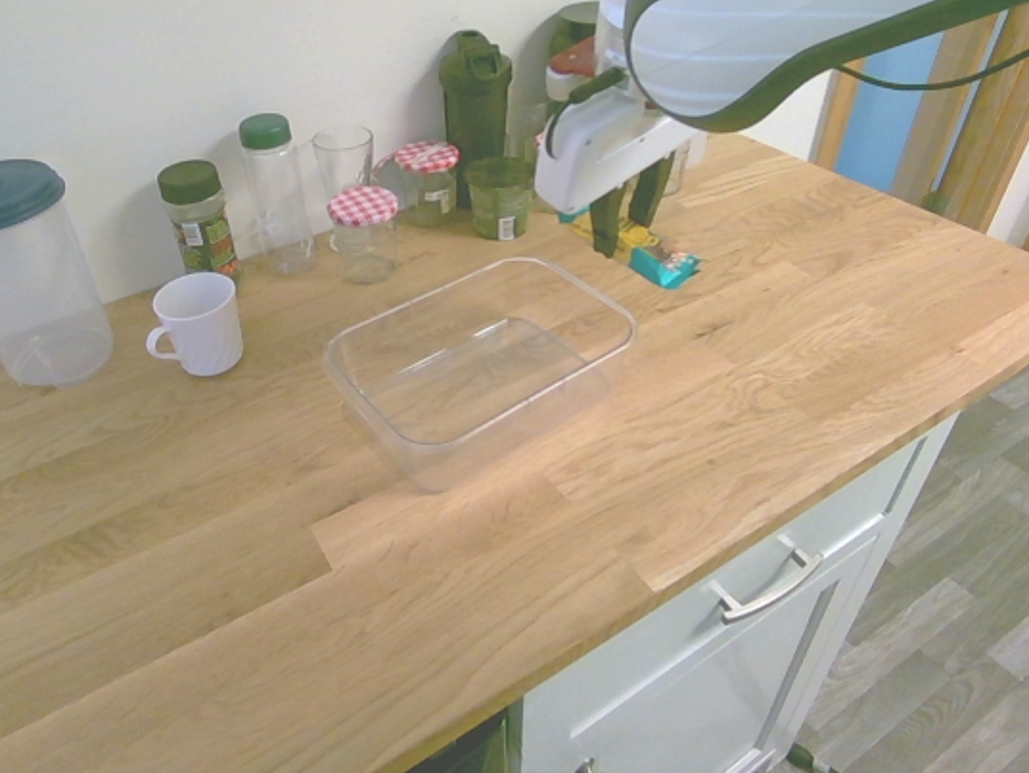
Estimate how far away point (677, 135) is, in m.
0.59
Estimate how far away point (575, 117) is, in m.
0.52
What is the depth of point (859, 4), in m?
0.32
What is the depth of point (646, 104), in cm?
54.1
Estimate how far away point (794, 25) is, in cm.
34.0
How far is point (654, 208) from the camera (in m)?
0.66
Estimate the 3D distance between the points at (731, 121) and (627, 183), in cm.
21.5
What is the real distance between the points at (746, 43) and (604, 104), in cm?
17.7
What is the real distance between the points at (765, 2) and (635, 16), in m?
0.07
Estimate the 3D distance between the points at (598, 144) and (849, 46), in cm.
21.1
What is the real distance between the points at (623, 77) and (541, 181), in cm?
9.2
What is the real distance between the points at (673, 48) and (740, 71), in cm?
3.5
